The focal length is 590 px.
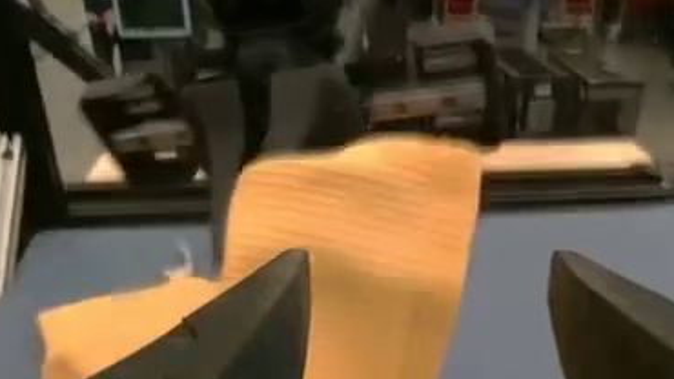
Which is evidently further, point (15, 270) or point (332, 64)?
point (15, 270)

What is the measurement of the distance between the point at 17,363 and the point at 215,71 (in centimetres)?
33.6

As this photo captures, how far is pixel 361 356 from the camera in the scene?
19.3cm

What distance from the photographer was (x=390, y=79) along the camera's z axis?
0.788 feet

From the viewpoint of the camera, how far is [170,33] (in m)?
2.463

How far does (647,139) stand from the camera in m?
2.851

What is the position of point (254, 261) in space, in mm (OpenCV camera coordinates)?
(-26, 23, 192)

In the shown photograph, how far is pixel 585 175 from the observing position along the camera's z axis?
698mm

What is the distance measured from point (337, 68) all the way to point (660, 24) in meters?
4.902

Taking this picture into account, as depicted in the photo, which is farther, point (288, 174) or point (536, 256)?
point (536, 256)

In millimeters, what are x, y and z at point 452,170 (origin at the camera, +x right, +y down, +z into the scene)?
(36, -6, 180)

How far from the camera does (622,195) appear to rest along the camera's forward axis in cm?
65.5

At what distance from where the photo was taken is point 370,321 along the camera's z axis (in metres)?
0.189

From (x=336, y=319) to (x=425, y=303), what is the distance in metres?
0.029

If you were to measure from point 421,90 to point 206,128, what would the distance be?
3.43 inches

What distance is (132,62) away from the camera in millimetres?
2553

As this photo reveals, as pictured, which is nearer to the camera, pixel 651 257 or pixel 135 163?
pixel 135 163
